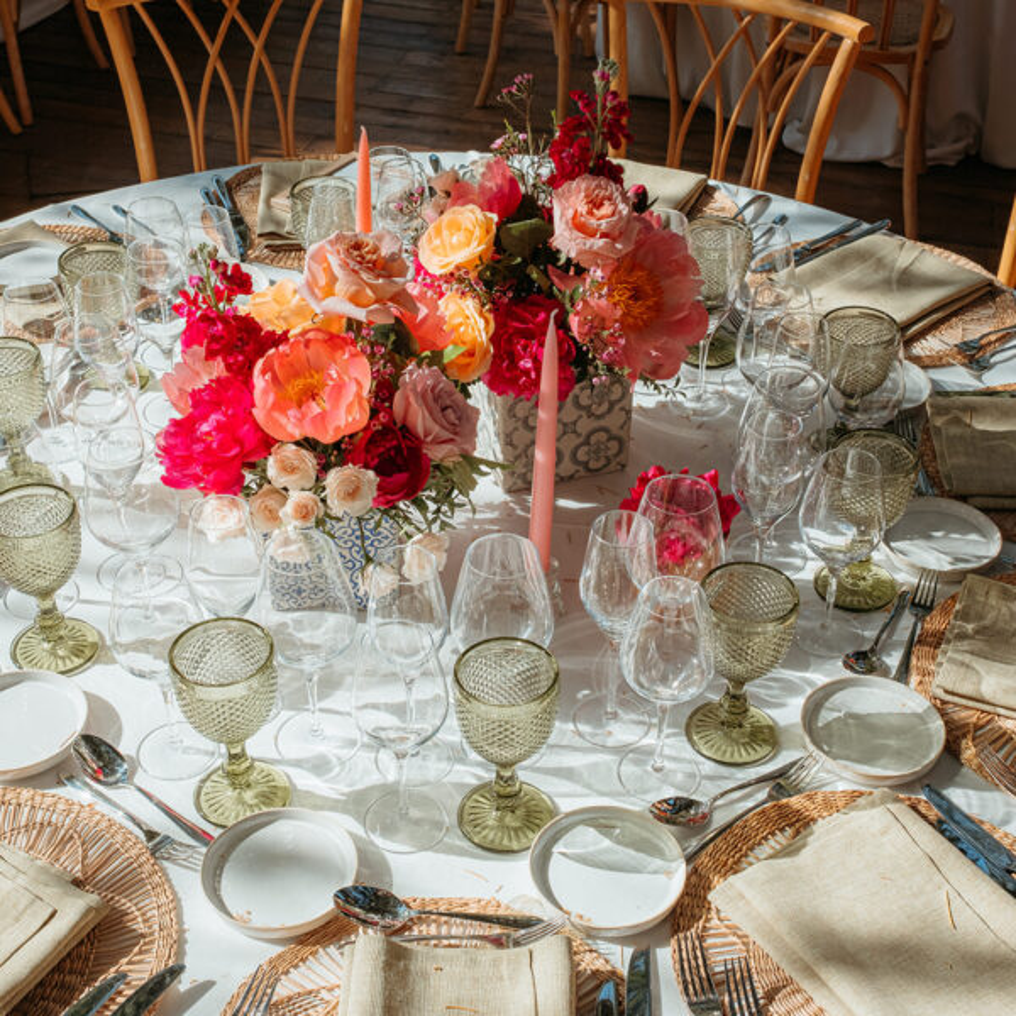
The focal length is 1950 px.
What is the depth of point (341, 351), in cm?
155.3
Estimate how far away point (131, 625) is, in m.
1.577
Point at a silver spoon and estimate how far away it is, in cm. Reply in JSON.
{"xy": [402, 911], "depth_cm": 144.1}
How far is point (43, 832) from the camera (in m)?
1.512
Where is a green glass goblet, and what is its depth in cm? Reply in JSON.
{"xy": [505, 737], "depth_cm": 145.5}
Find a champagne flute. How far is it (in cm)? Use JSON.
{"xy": [612, 617], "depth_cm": 161.5}
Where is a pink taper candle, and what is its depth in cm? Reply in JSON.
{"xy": [544, 451], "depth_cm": 164.4}
